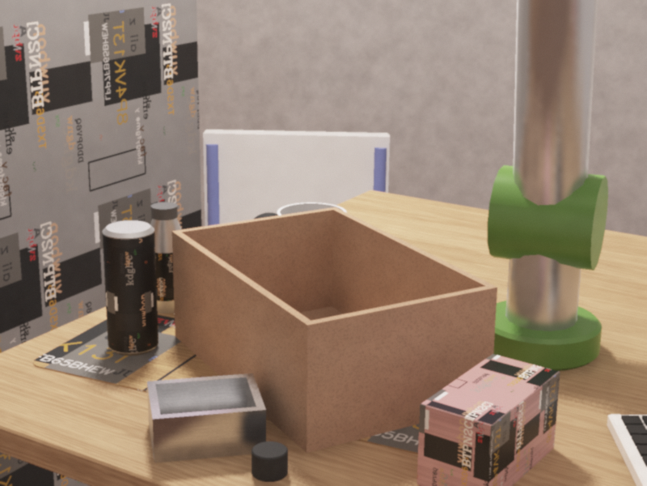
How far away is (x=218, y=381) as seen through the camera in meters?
1.051

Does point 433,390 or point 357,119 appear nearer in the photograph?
point 433,390

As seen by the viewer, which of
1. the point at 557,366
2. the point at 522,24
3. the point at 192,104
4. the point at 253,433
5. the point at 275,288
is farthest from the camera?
the point at 192,104

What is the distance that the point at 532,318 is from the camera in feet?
3.895

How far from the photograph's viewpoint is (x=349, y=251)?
4.205 ft

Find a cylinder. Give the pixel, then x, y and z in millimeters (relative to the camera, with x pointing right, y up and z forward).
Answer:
(269, 462), at (-45, -181, 953)

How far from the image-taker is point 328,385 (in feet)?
3.273

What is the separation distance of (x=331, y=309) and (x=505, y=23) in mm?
2798

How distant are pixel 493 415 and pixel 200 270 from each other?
1.224 ft

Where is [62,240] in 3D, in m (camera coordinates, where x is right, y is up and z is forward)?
(-0.402, 0.003, 1.771)

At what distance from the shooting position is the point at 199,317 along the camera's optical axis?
118.4 centimetres

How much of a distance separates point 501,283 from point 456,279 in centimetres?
34.1

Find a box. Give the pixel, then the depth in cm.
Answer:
(488, 424), 90.2 cm

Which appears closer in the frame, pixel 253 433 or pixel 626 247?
pixel 253 433

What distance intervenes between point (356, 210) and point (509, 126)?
2409 mm

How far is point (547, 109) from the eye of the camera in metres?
1.099

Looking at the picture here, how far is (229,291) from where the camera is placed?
110.5cm

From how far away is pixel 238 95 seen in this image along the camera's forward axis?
4.048 meters

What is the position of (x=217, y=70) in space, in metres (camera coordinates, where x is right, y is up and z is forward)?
(-0.369, 0.602, 4.025)
